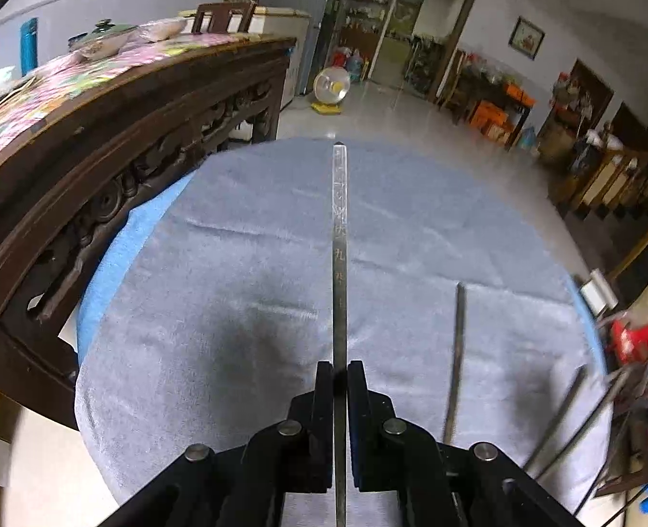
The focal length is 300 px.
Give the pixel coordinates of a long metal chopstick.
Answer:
[340,233]

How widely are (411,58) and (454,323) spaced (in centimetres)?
512.2

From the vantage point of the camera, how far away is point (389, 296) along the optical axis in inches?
14.23

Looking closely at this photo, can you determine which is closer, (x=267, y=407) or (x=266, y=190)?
(x=267, y=407)

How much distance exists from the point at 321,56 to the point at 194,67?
292.8 cm

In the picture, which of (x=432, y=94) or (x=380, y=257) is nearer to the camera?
(x=380, y=257)

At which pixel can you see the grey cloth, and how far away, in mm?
(219, 272), 334 mm

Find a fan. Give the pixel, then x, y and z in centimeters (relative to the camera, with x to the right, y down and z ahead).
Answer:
[332, 87], at (5.9, -152.4, 222.6)

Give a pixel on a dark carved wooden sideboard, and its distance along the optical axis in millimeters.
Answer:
[109, 156], 274 millimeters

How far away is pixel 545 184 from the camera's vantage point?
2844 mm

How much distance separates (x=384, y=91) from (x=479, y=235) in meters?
3.84

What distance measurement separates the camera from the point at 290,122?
2133 millimetres

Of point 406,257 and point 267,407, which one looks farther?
point 406,257

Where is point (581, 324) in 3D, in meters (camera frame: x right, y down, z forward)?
(0.520, 0.107, 0.416)

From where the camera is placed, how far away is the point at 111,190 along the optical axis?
308 millimetres

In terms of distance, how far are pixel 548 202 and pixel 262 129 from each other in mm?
3073

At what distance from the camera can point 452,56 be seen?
3.18 meters

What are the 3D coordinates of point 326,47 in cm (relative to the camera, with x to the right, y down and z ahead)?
(0.5, -238.0, 260.6)

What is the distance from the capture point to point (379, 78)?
158.77 inches

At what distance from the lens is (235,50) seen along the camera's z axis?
0.44 m

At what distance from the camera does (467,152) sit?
2588mm
